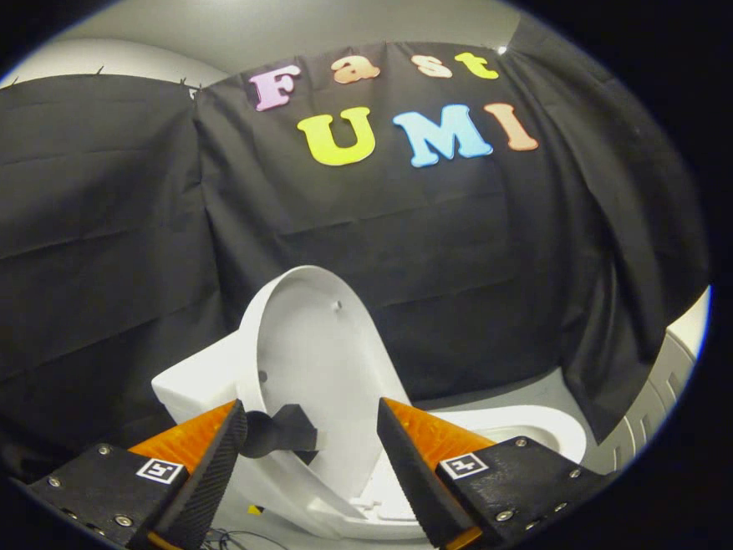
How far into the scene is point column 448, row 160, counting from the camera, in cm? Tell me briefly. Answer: Somewhere near 108.7 centimeters.
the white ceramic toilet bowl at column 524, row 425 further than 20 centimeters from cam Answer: yes
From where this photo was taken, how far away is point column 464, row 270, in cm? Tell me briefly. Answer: Point column 464, row 270 sits about 111.4 centimeters away.
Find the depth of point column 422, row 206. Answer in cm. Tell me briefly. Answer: Roughly 110.9 centimeters.
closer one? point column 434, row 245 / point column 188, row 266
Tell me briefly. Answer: Closer: point column 188, row 266
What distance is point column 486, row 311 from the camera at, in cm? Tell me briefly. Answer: Approximately 112.3 centimeters.
